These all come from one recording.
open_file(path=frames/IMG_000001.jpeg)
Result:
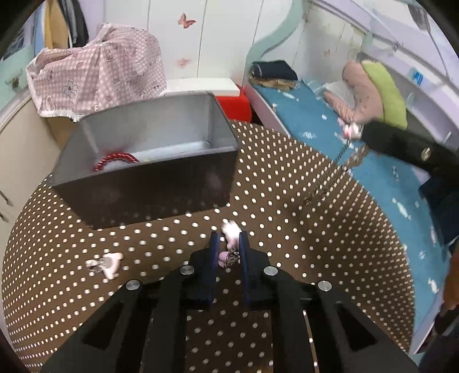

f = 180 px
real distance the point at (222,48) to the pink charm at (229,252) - 146.6 cm
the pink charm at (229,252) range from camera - 12.7 cm
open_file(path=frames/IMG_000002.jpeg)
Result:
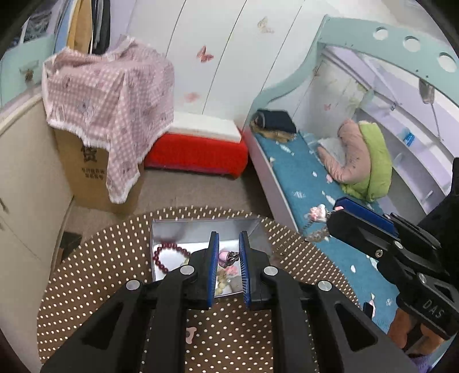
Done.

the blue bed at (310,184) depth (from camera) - 105.2 cm
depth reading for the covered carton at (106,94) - 44.9 cm
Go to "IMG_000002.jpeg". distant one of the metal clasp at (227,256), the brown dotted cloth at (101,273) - the brown dotted cloth
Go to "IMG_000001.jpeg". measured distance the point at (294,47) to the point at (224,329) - 171.9 cm
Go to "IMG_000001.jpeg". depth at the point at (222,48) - 103.7 cm
